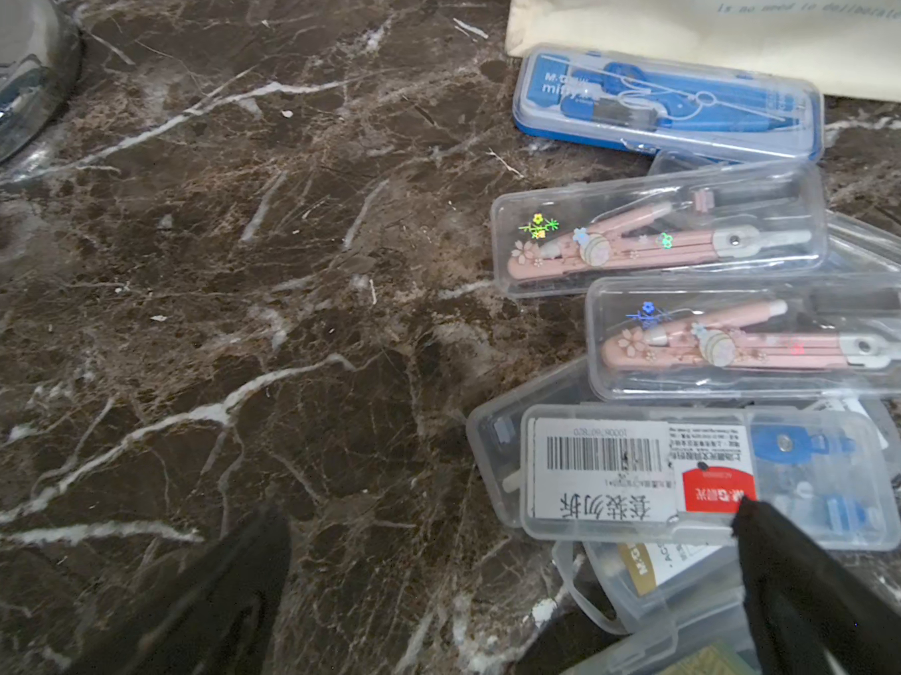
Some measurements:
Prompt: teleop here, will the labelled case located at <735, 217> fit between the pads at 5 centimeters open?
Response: yep

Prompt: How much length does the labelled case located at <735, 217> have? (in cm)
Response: 13.9 centimeters

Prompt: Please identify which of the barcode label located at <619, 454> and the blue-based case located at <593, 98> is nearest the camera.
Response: the barcode label

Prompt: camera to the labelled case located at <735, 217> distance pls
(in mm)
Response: 187 millimeters

